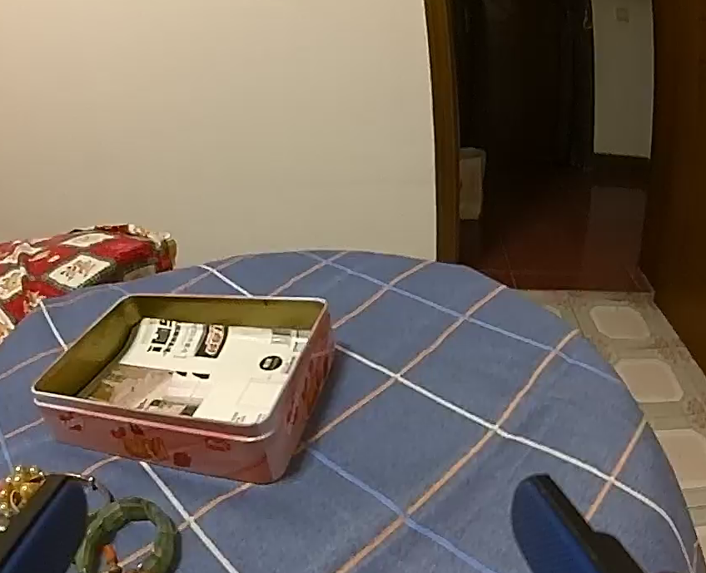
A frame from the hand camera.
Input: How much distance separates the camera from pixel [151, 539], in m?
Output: 0.25 metres
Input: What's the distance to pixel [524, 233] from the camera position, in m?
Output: 2.15 metres
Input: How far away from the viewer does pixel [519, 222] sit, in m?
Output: 2.25 metres
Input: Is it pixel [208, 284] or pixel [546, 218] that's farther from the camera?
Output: pixel [546, 218]
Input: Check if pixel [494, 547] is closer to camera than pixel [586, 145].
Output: yes
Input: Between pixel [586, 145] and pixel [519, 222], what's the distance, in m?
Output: 1.12 metres
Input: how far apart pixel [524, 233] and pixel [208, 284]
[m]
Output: 1.87 metres
